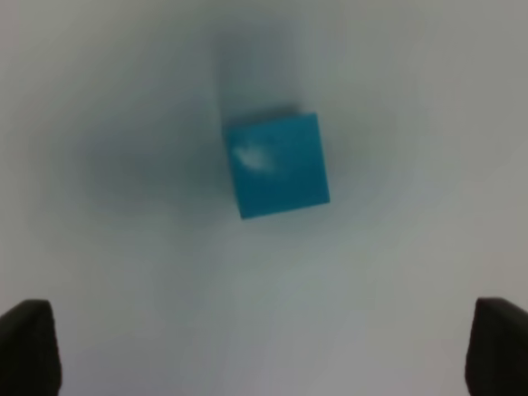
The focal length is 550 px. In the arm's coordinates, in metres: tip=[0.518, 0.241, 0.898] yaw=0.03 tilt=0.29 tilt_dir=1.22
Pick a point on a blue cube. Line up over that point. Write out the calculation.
Blue cube: pixel (278, 166)
Going straight down, the gripper lands at: (229, 205)
Error right in the image ≈ 0.020 m
Error up in the image ≈ 0.020 m
Image right, in the arm's axes = (cos(yaw), sin(yaw)) = (cos(0.03), sin(0.03)) = (1.000, 0.030)
Image up, in the arm's axes = (-sin(yaw), cos(yaw)) = (-0.030, 1.000)
Move = error right * image right + error up * image up = 0.020 * (1.000, 0.030) + 0.020 * (-0.030, 1.000) = (0.019, 0.021) m
Goal = tip + move = (0.518, 0.241) + (0.019, 0.021) = (0.537, 0.262) m
Distance to move = sqrt(0.019^2 + 0.021^2) = 0.028 m
Lined up to begin with (within 0.02 m)? 0.028 >= 0.02, so no
